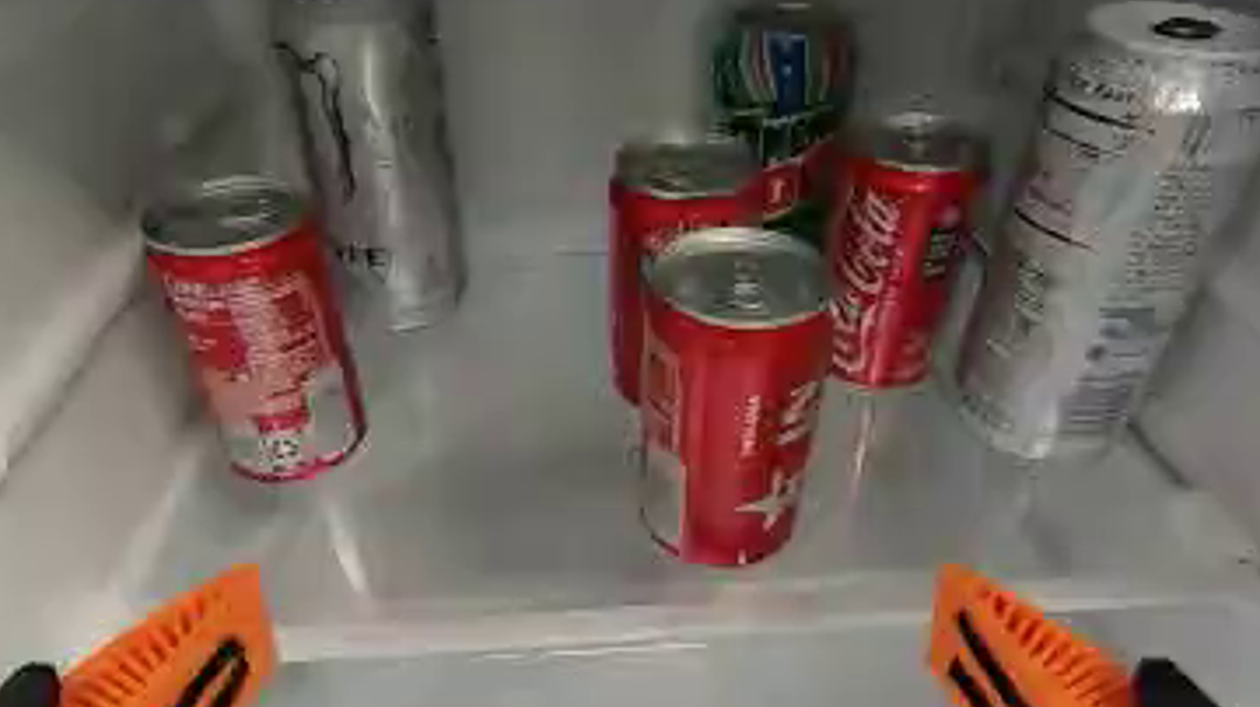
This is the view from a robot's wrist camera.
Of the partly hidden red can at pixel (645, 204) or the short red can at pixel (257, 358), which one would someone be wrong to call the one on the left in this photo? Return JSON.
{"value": "the partly hidden red can"}

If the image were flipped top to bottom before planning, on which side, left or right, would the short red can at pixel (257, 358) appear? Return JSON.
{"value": "left"}

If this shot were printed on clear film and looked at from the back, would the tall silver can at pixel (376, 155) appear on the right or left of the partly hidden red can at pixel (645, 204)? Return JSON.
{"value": "right"}

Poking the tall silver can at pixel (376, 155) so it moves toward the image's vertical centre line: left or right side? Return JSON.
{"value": "left"}

